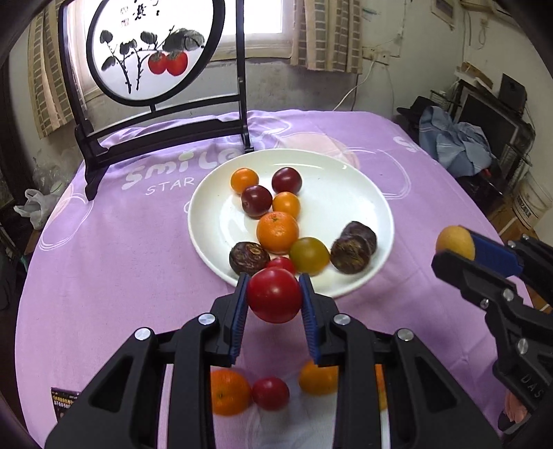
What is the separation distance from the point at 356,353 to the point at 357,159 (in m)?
0.37

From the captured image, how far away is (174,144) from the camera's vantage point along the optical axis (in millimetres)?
365

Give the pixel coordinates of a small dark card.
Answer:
(64, 401)

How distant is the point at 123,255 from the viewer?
22.8 centimetres

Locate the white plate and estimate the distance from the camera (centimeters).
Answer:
(349, 203), 28.9 centimeters

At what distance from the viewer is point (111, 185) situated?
32.7 centimetres

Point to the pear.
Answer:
[455,241]

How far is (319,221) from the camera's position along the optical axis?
0.27 metres

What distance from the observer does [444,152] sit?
2.283 ft

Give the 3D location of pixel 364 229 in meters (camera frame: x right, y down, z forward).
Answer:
(0.103, 0.002, 0.225)

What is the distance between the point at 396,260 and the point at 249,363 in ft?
0.68

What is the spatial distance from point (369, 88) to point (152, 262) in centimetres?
124.0

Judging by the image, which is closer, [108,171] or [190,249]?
[190,249]

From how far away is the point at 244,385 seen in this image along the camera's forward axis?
133 mm

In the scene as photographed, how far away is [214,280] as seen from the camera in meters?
0.22

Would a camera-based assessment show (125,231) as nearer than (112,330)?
No

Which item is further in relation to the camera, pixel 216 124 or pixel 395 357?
pixel 216 124

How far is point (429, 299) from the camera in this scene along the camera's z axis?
19.7 centimetres

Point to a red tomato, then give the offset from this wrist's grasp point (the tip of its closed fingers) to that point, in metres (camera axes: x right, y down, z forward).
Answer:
(274, 294), offset (0.001, -0.002, -0.032)

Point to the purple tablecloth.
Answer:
(121, 248)

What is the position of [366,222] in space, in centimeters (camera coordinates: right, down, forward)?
(12.5, -0.7, 26.4)

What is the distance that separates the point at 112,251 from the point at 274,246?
222 mm

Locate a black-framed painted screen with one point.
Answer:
(152, 52)
